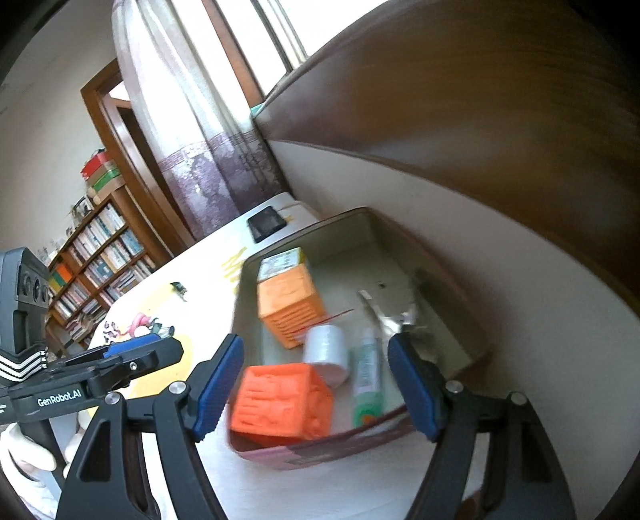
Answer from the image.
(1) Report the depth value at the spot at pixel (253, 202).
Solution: ~99.4 cm
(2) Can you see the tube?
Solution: yes
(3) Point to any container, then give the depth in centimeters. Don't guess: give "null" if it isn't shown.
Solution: (447, 315), 17.8 cm
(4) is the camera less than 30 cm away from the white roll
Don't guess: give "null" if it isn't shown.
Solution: yes
